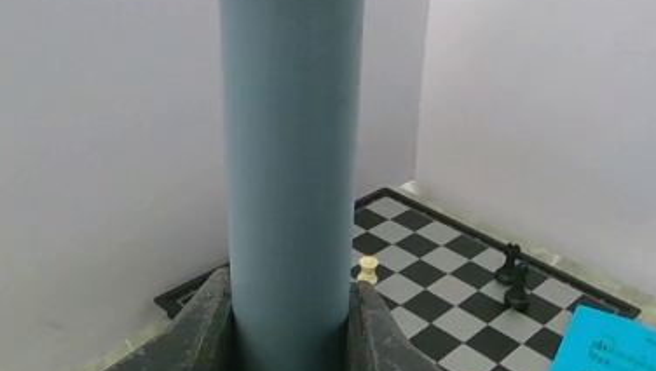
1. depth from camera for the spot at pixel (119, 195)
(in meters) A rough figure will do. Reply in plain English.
The camera is 0.62 metres from the spot at pixel (119, 195).
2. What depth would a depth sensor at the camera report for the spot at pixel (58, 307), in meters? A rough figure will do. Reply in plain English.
That's 0.60 metres.
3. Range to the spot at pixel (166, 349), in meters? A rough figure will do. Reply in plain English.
Its depth is about 0.10 metres.
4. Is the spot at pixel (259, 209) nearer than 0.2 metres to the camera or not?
Yep.
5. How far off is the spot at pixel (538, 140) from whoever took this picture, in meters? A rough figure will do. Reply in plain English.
It's roughly 0.82 metres from the lens.
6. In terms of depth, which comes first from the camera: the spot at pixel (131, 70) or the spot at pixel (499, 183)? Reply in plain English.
Looks like the spot at pixel (131, 70).
